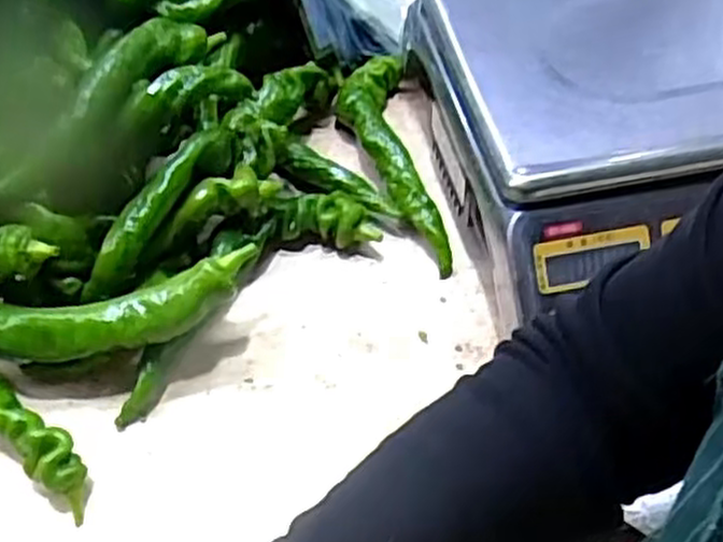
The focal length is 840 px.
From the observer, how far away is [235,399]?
0.561m

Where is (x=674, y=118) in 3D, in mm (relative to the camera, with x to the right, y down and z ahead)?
(200, -97, 553)

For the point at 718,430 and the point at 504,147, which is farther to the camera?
the point at 504,147

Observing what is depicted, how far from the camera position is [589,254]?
0.533m

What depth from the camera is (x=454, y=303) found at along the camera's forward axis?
0.604 meters

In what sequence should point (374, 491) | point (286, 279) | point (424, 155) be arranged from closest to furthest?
point (374, 491) < point (286, 279) < point (424, 155)

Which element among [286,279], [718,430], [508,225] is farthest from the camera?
[286,279]

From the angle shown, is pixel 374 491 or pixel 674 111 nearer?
pixel 374 491

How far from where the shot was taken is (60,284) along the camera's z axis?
0.562 meters

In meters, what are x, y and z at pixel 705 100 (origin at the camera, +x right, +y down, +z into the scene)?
(0.224, -0.110, 0.562)

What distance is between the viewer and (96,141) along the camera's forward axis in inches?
21.55

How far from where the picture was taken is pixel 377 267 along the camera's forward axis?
62.6cm

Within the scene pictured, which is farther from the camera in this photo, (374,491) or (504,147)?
(504,147)

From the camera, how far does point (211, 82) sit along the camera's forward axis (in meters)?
0.574

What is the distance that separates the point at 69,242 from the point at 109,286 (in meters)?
0.039

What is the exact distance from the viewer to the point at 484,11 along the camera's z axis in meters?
0.623

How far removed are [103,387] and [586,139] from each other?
1.169 feet

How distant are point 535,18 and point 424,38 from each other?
8.5 centimetres

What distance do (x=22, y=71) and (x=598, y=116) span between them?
0.381 m

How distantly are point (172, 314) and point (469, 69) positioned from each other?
0.837 feet

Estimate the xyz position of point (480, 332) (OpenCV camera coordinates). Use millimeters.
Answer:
(83, 44, 589)

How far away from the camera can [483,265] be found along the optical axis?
61.4cm

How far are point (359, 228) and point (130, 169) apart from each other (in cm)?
18.5
